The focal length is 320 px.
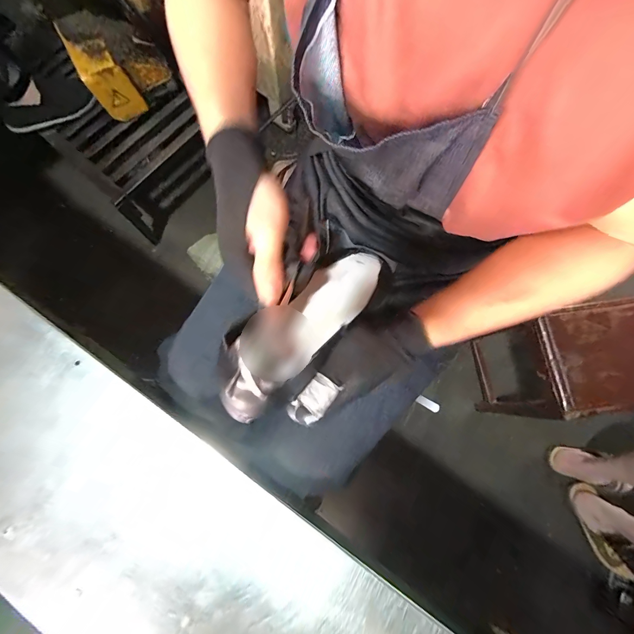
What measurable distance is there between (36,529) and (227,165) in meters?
0.405

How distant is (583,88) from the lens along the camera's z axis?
18.6cm

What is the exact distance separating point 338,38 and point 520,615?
140.8 centimetres

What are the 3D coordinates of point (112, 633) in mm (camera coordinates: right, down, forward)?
(-197, 305, 313)

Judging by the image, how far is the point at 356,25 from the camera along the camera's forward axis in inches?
8.98

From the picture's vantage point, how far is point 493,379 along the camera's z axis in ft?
3.281

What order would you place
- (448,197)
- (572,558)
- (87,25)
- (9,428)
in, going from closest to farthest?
(448,197)
(9,428)
(87,25)
(572,558)

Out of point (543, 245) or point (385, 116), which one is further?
point (543, 245)

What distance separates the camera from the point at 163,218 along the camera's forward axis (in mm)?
1181

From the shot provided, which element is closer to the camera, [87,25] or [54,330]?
[54,330]

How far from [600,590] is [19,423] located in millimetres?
1494

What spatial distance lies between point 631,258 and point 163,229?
4.129 ft

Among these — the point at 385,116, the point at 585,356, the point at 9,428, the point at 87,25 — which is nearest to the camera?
the point at 385,116

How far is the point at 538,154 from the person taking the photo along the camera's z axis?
227 mm

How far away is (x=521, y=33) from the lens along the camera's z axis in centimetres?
18.0

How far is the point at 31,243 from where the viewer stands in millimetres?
958

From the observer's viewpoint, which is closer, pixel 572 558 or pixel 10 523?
pixel 10 523

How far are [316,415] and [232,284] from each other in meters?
0.207

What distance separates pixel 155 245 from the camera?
1.178 meters

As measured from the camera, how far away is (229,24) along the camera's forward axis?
300 millimetres

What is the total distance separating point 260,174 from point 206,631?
424 mm

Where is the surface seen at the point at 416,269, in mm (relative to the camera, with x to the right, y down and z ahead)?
(137, -65, 445)

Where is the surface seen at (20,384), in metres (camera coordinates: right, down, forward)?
(-0.333, 0.075, 0.365)
